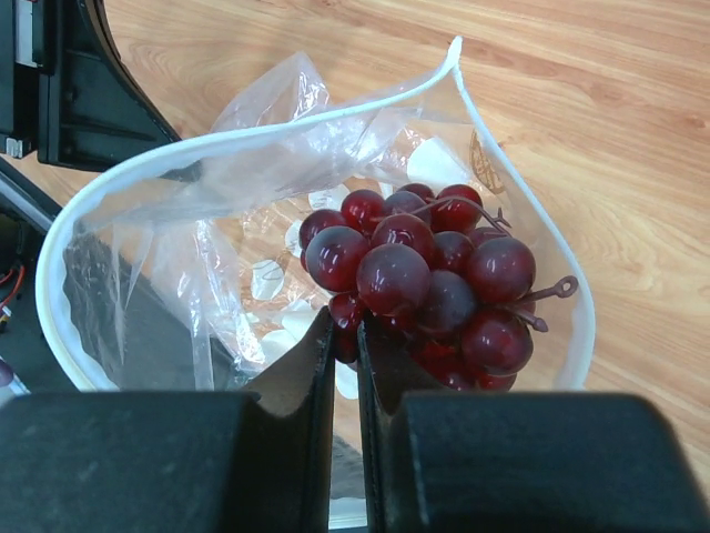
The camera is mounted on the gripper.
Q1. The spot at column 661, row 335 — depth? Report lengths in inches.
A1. 8.5in

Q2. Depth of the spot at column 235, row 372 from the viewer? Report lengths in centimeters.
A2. 28.2cm

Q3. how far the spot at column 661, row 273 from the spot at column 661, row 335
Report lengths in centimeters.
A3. 3.2cm

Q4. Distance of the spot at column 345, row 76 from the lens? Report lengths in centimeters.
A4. 32.5cm

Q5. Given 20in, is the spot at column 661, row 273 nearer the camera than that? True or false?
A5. True

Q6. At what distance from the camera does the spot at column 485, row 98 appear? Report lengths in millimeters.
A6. 281mm

